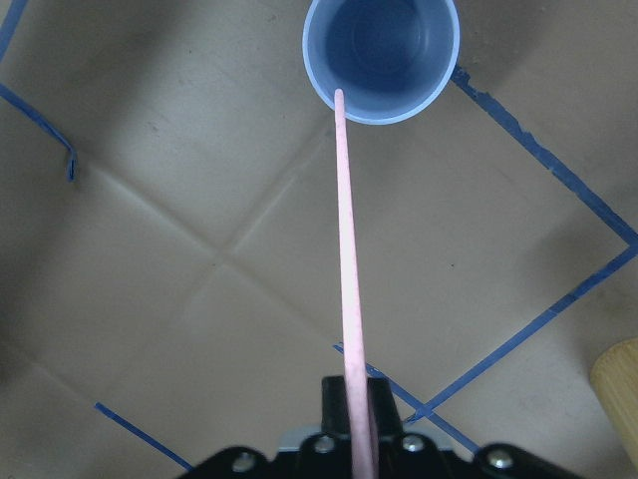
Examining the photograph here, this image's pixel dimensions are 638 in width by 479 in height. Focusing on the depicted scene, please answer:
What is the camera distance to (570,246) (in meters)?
0.368

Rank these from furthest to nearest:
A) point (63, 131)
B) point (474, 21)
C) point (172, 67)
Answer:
1. point (63, 131)
2. point (172, 67)
3. point (474, 21)

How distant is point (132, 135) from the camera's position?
1.240 ft

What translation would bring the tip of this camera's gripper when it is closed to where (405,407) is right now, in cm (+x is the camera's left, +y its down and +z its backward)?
(-6.8, 10.7, -29.1)

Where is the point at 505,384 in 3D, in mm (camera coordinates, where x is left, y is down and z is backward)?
(-167, 137, -426)

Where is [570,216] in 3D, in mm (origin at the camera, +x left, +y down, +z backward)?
(-191, -16, -358)

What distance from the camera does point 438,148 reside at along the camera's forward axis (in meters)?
0.351

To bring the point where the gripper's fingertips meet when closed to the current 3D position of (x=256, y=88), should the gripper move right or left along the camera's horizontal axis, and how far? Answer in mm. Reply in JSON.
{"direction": "left", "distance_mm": 63}

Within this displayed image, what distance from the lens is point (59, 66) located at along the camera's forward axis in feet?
1.193

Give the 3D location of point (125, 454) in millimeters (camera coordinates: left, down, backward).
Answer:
(229, 250, -526)

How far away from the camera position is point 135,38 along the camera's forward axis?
34.8cm

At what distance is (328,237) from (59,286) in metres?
0.271

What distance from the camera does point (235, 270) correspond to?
41.5cm

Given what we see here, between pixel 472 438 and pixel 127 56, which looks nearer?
pixel 127 56

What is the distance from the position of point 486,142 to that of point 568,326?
18.0 cm

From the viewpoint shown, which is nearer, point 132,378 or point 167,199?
point 167,199

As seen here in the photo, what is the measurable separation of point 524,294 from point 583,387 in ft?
0.373

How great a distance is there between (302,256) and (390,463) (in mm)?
297

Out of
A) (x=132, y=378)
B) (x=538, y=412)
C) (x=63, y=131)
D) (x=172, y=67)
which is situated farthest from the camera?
(x=132, y=378)

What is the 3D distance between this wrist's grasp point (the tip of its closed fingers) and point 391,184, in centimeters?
23.4

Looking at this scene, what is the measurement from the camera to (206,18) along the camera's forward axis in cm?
33.6

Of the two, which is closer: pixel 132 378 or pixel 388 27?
pixel 388 27

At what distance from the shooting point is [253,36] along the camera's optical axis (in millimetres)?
337

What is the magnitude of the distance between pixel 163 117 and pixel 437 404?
1.176 ft

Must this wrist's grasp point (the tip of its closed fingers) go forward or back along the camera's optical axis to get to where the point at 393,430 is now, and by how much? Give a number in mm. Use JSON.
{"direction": "back", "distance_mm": 38}

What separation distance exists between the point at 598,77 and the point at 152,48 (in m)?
0.324

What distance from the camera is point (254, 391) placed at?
1.530ft
